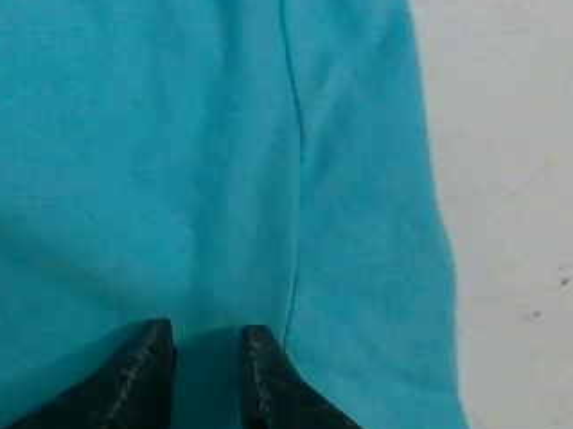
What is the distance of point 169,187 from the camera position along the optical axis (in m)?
0.151

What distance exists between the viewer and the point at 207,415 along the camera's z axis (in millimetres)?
145

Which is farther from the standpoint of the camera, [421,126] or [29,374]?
[421,126]

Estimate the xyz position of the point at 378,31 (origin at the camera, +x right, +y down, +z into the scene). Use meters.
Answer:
(0.022, -0.045, 0.179)

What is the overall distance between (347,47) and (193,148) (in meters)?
0.048

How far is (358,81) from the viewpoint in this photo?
174 mm

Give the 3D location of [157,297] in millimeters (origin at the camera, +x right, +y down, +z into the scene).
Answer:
(-27, 17, 146)

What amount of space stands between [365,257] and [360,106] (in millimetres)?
36

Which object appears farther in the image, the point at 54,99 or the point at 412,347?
the point at 412,347

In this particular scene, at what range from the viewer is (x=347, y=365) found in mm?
162

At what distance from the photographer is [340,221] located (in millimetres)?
166

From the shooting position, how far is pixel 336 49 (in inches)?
6.84

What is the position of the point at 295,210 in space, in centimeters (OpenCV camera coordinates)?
(0.2, -0.1, 16.1)

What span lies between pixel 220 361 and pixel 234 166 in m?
0.043

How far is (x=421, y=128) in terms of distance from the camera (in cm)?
17.9

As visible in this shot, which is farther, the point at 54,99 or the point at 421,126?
the point at 421,126

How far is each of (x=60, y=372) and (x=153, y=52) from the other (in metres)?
0.071

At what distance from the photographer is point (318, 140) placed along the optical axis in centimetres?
16.7

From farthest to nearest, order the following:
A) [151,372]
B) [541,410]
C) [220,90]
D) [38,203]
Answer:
1. [541,410]
2. [220,90]
3. [38,203]
4. [151,372]

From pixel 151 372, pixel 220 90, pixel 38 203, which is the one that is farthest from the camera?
pixel 220 90

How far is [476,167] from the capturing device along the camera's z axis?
20.1cm

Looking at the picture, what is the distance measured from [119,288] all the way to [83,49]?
0.165 feet
